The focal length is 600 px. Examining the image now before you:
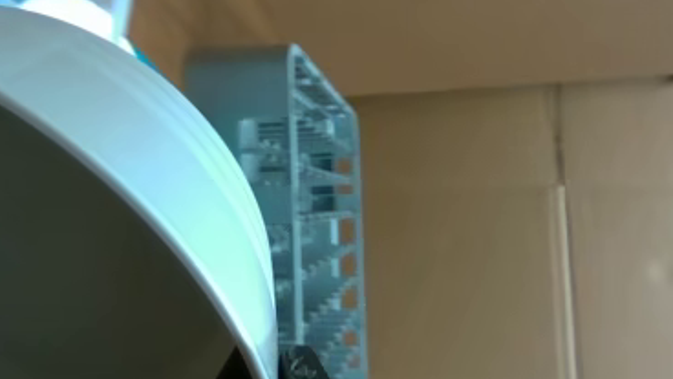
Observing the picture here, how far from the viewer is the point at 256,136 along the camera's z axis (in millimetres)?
538

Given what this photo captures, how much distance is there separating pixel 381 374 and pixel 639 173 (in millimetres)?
599

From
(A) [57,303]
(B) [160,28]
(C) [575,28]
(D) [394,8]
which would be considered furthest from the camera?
(C) [575,28]

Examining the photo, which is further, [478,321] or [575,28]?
[478,321]

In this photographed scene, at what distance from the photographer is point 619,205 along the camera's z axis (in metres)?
1.134

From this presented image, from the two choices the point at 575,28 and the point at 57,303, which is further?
the point at 575,28

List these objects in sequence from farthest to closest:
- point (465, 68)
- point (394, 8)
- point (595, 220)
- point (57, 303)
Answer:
point (595, 220)
point (465, 68)
point (394, 8)
point (57, 303)

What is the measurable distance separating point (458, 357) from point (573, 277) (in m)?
0.254

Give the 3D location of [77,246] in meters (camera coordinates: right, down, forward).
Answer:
(-0.056, 0.012, 0.125)

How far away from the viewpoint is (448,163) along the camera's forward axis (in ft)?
3.883

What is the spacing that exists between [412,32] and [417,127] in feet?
1.052

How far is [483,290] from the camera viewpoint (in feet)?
3.762

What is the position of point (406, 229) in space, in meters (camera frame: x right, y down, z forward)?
(0.133, 0.076, 1.179)

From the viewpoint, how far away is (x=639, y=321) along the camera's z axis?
1.109 meters

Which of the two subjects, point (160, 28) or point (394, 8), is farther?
point (394, 8)

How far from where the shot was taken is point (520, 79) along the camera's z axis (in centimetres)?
109.1

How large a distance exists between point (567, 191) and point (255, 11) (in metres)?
0.693

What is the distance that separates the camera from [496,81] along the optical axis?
1.098 meters

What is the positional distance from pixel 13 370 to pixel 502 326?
1096 mm

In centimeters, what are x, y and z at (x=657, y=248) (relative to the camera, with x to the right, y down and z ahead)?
(56.4, 10.2, 111.8)

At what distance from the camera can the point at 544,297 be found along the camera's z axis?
1134mm

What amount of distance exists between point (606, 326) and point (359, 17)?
0.709m

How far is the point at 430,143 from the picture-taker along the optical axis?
1.195m
